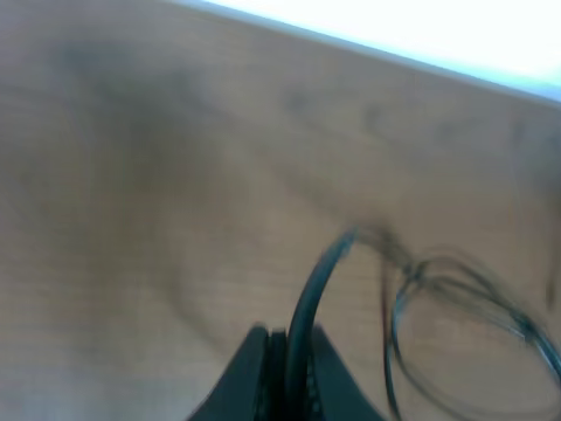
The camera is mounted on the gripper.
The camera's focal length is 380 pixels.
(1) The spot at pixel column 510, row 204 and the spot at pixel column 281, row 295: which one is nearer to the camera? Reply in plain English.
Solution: Of the spot at pixel column 510, row 204 and the spot at pixel column 281, row 295, the shallower in depth is the spot at pixel column 281, row 295.
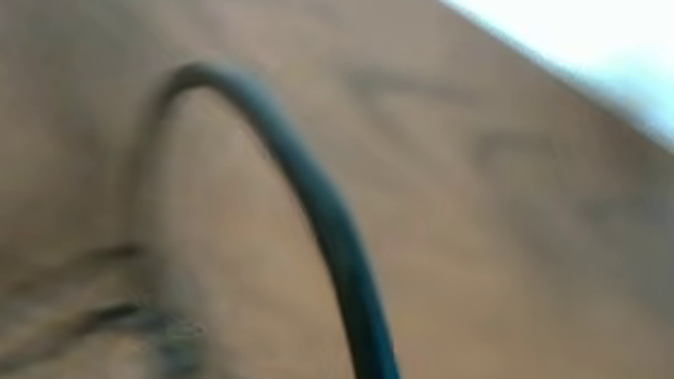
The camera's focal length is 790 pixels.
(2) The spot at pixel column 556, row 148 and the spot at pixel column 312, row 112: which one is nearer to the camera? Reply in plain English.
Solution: Of the spot at pixel column 556, row 148 and the spot at pixel column 312, row 112, the shallower in depth is the spot at pixel column 312, row 112.
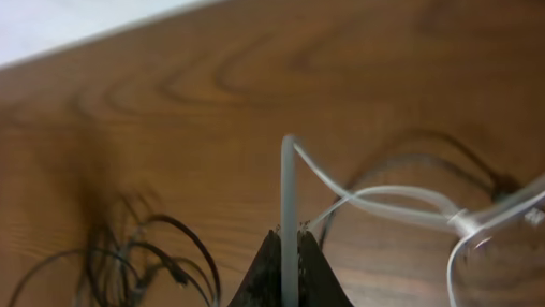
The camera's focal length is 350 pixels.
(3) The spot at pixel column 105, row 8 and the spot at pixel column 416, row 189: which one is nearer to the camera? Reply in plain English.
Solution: Of the spot at pixel column 105, row 8 and the spot at pixel column 416, row 189, the shallower in depth is the spot at pixel column 416, row 189.
